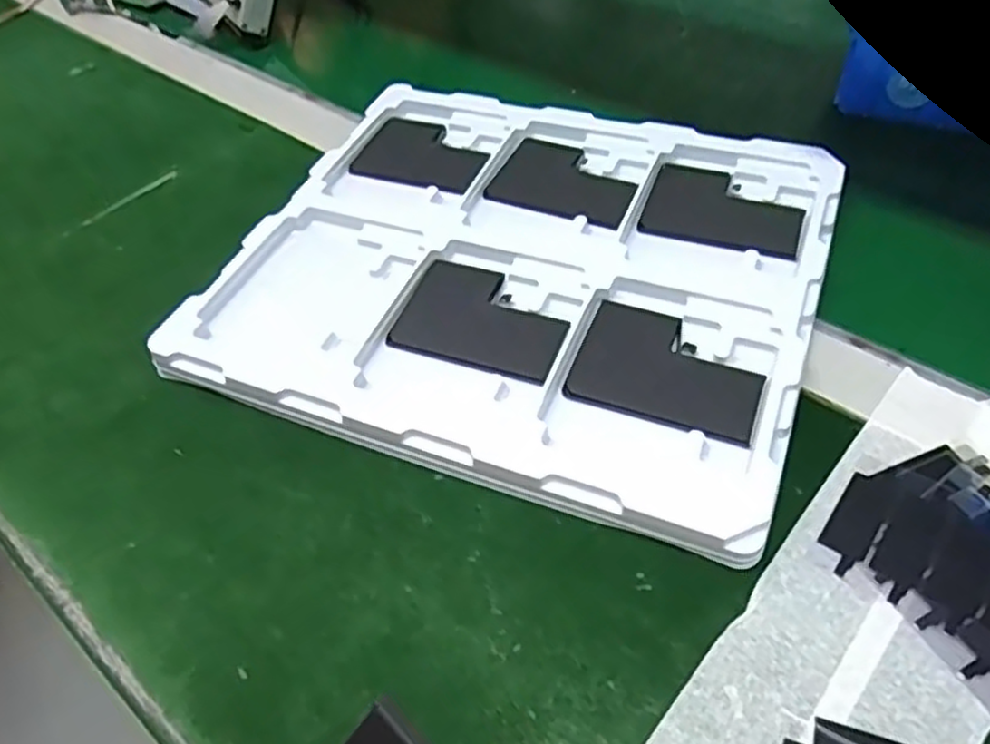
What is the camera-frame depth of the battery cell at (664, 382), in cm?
36.2
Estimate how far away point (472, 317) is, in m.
0.390
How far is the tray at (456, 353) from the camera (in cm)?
41.9
